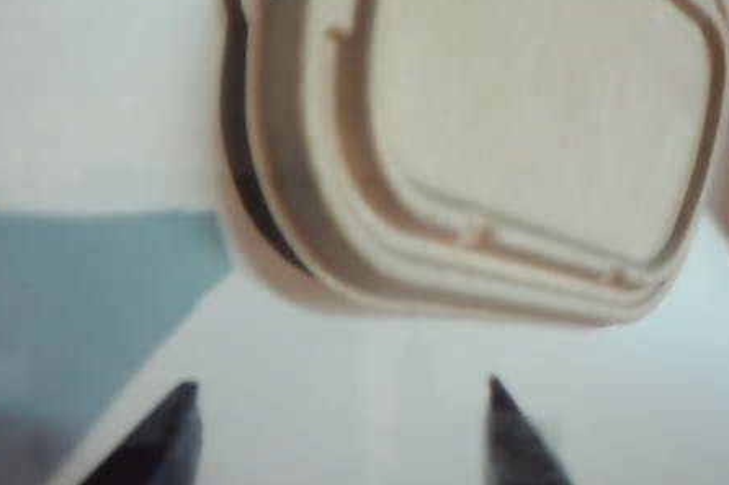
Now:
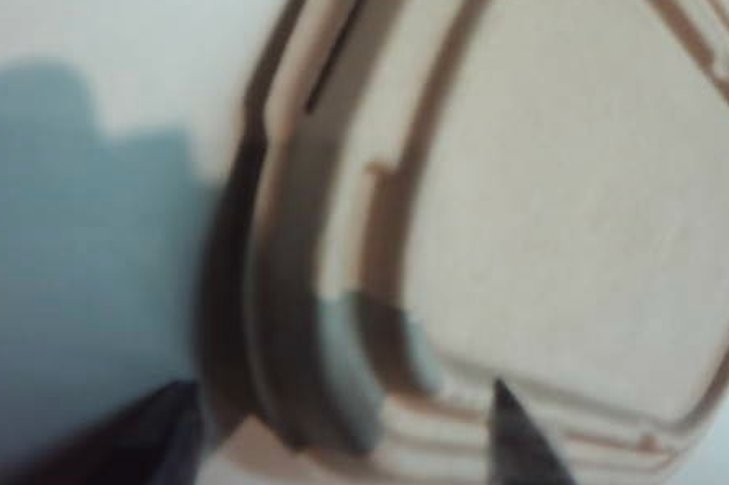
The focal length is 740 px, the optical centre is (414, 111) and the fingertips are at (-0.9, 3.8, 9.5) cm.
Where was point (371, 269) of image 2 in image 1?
[345, 113]
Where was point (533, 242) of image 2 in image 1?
[481, 98]
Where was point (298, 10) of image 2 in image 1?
out of view
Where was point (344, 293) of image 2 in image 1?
[326, 130]
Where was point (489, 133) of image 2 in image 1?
[426, 6]
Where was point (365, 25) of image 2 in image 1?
out of view
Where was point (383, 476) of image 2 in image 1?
[385, 281]
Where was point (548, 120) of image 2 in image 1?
out of view
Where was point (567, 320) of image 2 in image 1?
[524, 165]
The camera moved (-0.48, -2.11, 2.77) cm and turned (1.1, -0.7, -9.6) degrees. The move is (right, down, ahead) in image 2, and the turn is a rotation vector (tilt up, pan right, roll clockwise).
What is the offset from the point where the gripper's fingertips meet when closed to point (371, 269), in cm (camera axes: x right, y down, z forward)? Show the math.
In image 1: (345, 113)
Lens distortion: small
Without the rotation = (345, 113) rotated by (-1.1, 0.7, 9.6) degrees = (354, 116)
Parallax in y = 116 - 269 = -153 px
Pixels from centre = 116 - 111 = 5 px
Depth = (focal length × move down - pixels from centre × move ahead) / parallax = (740 × (-2.11) - 5 × 2.77) / (-153) = (-1561.4 - 13.85) / (-153) = -1575.25 / (-153) = 10.3 cm
Right of the camera = (x - centre x) × depth / focal length = (371 - 414) × 10.3 / 740 = -0.6 cm
Down from the camera = (y - centre y) × depth / focal length = (269 - 111) × 10.3 / 740 = 2.2 cm
Offset = (right, down, depth) - fingertips = (-0.6, 2.2, 10.3) - (-0.9, 3.8, 9.5) = (0.3, -1.6, 0.8) cm
If I closed now, would that point be between the fingertips? maybe
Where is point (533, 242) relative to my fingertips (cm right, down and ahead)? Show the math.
In image 1: (481, 98)
Lens distortion: small
Without the rotation = (481, 98) rotated by (-1.1, 0.7, 9.6) degrees = (490, 124)
Parallax in y = 124 - 242 = -118 px
Pixels from centre = 124 - 111 = 13 px
Depth = (focal length × move down - pixels from centre × move ahead) / parallax = (740 × (-2.11) - 13 × 2.77) / (-118) = (-1561.4 - 36.01) / (-118) = -1597.41 / (-118) = 13.5 cm
Right of the camera = (x - centre x) × depth / focal length = (533 - 414) × 13.5 / 740 = 2.2 cm
Down from the camera = (y - centre y) × depth / focal length = (242 - 111) × 13.5 / 740 = 2.4 cm
Offset = (right, down, depth) - fingertips = (2.2, 2.4, 13.5) - (-0.9, 3.8, 9.5) = (3.1, -1.4, 4.0) cm
If I closed now, would that point be between the fingertips? no
